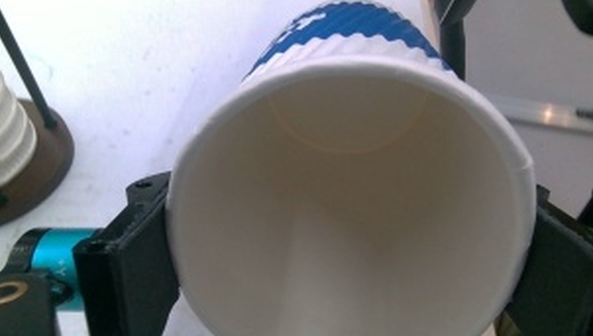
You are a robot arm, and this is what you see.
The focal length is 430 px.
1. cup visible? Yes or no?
Yes.
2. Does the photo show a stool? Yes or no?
No.
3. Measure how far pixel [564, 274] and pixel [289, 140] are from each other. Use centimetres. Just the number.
9.0
